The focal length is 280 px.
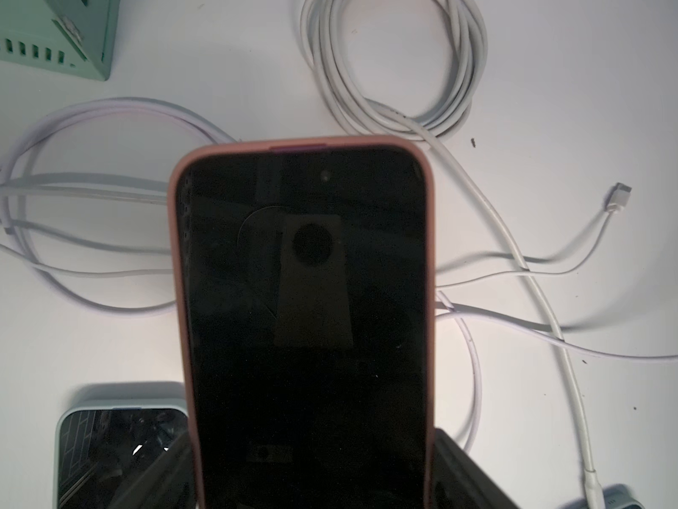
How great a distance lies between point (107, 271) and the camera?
159 millimetres

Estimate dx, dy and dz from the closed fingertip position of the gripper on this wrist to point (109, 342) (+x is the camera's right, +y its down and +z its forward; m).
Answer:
(-0.129, -0.005, 0.063)

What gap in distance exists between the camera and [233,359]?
2.89 inches

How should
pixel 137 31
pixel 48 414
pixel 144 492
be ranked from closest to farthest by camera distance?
pixel 144 492, pixel 48 414, pixel 137 31

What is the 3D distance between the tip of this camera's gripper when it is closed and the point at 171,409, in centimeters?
11.3

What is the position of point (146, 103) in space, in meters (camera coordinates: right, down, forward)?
(-0.119, -0.087, 0.169)

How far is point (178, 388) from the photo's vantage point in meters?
0.16

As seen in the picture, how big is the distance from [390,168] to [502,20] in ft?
0.81

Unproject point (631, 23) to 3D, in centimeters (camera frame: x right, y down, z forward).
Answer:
(24.1, -18.0, 26.8)

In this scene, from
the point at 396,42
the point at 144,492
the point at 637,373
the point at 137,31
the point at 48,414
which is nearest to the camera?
the point at 144,492

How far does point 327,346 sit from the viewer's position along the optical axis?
0.07 meters

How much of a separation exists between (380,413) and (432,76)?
0.22 m

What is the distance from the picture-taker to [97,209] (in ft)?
0.52

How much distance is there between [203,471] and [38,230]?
0.17 meters

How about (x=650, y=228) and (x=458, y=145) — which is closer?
(x=458, y=145)

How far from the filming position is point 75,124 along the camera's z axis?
0.16 metres

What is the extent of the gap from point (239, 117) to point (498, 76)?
197mm

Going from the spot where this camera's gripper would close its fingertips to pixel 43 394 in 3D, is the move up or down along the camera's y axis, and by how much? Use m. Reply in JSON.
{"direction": "down", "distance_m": 0.021}

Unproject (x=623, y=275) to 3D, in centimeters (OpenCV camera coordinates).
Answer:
(22.7, 1.7, 25.0)

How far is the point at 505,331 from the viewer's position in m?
0.22

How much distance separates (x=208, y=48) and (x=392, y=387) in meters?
0.21

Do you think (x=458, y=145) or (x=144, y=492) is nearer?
(x=144, y=492)

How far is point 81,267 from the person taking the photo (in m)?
0.16

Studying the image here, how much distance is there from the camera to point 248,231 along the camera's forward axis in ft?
0.24

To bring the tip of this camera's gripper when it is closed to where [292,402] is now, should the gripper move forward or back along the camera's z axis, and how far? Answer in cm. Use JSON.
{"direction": "back", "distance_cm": 1.8}

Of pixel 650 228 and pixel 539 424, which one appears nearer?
pixel 539 424

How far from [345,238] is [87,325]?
0.18 metres
